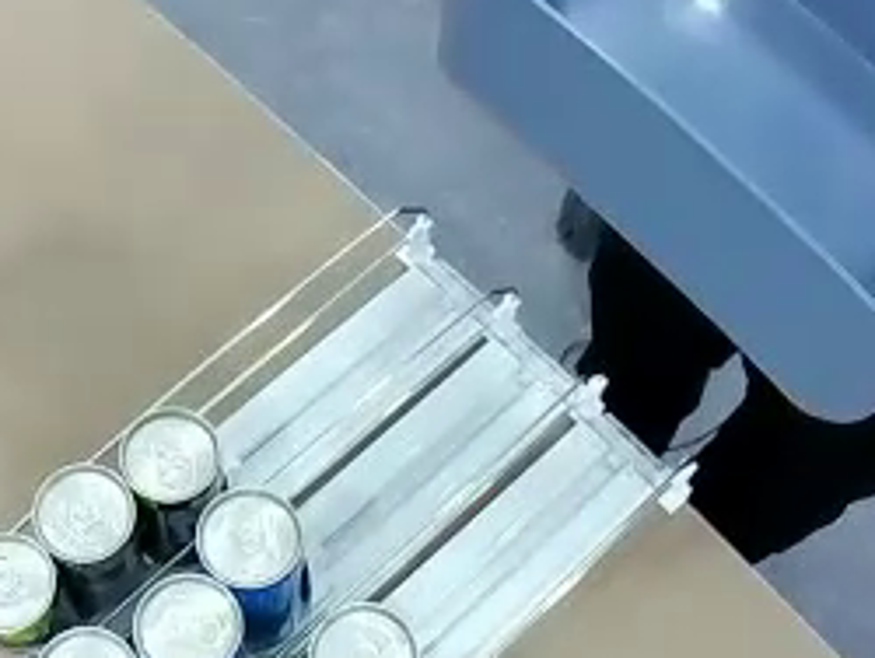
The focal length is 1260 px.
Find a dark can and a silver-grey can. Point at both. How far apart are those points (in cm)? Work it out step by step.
Dark can: at (250, 530), depth: about 60.7 cm
Silver-grey can: at (358, 652), depth: about 58.6 cm
Difference in the image plane: about 7.7 cm
Depth difference = 60.7 - 58.6 = 2.1 cm
Distance = sqrt(difference in the image plane^2 + depth difference^2) = sqrt(7.7^2 + 2.1^2) = 8.0 cm
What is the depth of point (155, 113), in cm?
84.9
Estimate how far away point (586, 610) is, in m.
0.734
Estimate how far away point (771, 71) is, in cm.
56.5
